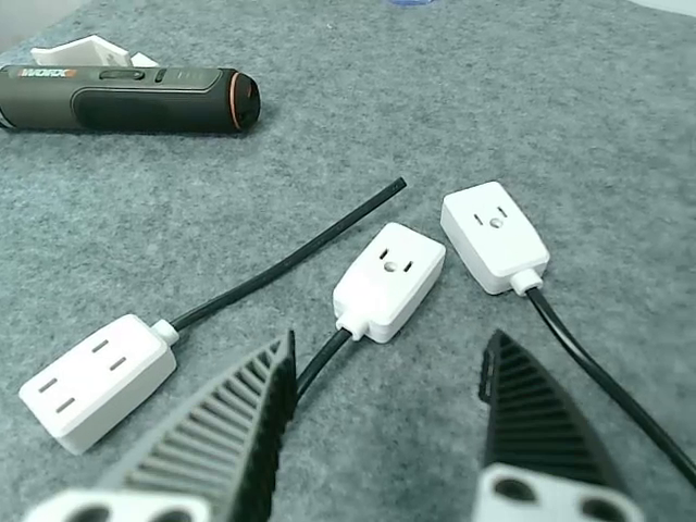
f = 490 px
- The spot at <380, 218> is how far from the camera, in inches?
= 9.7
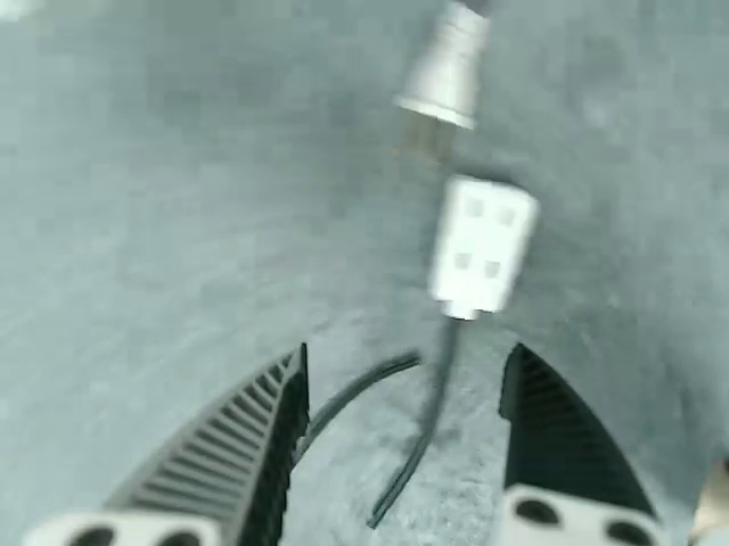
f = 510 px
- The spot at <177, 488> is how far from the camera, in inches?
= 3.2
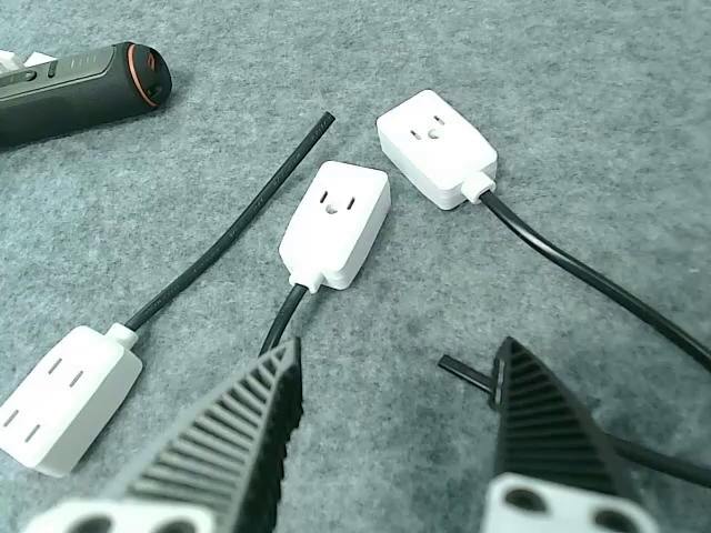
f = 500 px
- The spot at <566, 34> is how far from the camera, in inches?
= 9.7
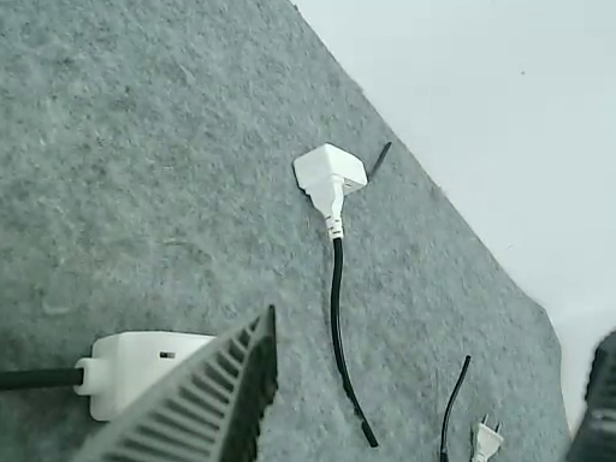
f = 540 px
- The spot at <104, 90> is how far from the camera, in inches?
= 9.5
